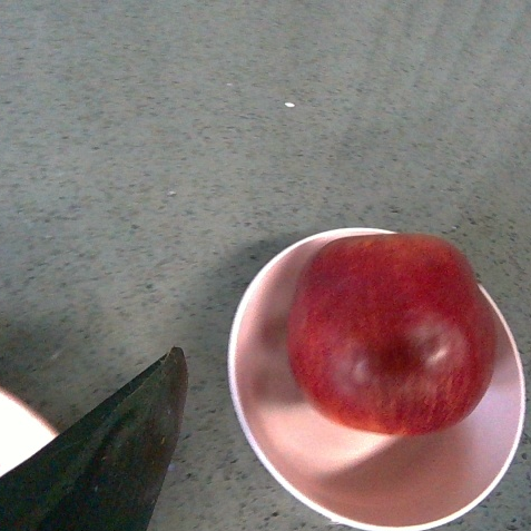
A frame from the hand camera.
In camera coordinates, the apple has a depth of 140 mm.
Edge to edge, the apple spans 74 mm.
In camera coordinates, the bowl at (377, 483) has a depth of 176 mm.
